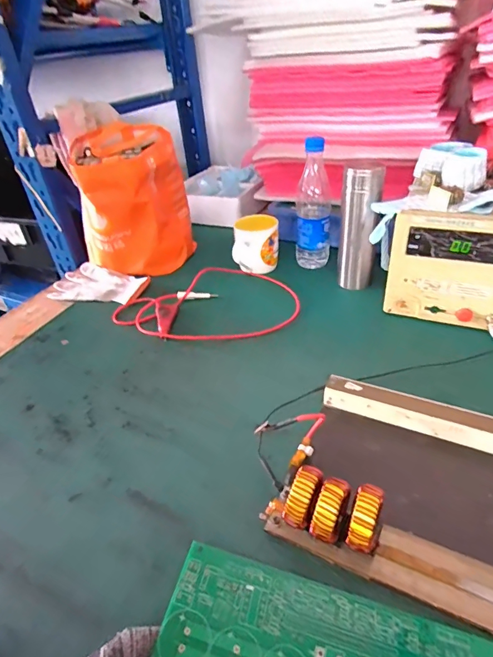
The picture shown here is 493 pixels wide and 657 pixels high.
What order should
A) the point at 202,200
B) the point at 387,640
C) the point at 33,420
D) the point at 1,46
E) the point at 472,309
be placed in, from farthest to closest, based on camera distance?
the point at 202,200 > the point at 1,46 > the point at 472,309 > the point at 33,420 > the point at 387,640

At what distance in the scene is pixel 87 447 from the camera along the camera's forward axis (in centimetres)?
47.5

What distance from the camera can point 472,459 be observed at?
407mm

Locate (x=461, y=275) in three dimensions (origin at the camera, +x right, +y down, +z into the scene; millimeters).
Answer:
(297, -73, 556)

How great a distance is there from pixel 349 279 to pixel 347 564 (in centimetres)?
47.5

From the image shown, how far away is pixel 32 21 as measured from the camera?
678 mm

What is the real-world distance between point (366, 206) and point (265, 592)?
53.4 centimetres

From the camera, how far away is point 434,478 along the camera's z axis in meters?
0.398

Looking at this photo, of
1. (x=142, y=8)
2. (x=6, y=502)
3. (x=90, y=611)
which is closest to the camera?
(x=90, y=611)

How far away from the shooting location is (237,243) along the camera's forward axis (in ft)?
2.345

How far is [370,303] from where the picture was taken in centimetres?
68.6

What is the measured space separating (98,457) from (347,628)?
304 mm

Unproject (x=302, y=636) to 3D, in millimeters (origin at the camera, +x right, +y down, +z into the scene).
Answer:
(40, 220, 287)

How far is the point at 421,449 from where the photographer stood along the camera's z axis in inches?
16.59

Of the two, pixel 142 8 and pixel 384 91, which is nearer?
pixel 384 91

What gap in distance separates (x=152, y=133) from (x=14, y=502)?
2.117 ft

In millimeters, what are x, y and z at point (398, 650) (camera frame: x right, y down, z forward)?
(108, 229, 286)

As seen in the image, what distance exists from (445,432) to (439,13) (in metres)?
0.695

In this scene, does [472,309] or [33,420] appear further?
[472,309]

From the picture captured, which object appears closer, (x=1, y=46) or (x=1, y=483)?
(x=1, y=483)

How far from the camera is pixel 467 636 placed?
0.299 metres

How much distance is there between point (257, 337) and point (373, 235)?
0.749ft

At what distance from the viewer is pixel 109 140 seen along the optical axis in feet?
2.508
